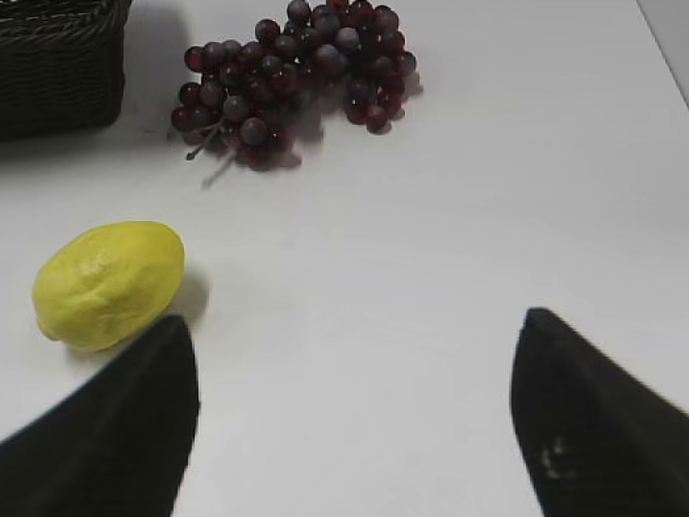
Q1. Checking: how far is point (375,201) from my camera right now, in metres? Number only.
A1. 0.454

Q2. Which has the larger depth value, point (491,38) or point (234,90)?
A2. point (491,38)

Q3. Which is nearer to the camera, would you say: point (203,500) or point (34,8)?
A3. point (203,500)

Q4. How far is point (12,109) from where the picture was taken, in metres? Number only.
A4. 0.454

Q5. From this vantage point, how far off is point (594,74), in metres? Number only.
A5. 0.535

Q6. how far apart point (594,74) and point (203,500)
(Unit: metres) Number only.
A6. 0.443

